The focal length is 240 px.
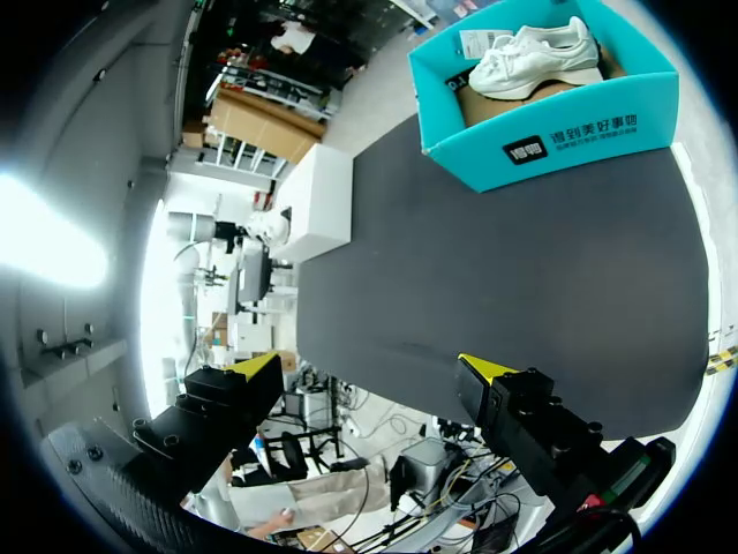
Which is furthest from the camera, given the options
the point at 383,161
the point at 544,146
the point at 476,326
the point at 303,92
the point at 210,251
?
the point at 210,251

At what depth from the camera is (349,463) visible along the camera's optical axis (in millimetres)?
1520

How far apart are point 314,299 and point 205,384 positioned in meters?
0.811

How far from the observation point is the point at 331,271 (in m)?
0.778

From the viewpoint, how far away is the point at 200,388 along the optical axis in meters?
0.061

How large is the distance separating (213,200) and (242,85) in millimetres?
2592

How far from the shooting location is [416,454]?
3.061 feet

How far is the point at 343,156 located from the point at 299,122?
2980mm

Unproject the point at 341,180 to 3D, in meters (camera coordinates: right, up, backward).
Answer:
(-0.089, 0.281, -0.710)

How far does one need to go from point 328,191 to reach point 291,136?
3106mm

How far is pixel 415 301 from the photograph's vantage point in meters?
0.487

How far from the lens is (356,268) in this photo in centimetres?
66.5

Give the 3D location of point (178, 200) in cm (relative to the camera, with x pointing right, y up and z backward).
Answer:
(-384.3, 143.8, -359.2)

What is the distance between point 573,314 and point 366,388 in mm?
502

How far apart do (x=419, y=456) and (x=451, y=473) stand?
19.8 centimetres

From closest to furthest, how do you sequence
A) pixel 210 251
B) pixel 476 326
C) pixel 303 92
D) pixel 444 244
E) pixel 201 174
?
pixel 476 326, pixel 444 244, pixel 303 92, pixel 210 251, pixel 201 174

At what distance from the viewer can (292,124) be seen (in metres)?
2.930

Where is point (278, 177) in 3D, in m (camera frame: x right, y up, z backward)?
(-1.940, 1.997, -4.601)

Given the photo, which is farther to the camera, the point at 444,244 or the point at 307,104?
the point at 307,104

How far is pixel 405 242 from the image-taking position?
0.529 m

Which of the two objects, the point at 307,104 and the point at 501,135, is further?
the point at 307,104

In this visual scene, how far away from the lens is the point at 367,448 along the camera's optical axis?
64.55 inches

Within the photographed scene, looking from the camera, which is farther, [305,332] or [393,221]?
[305,332]
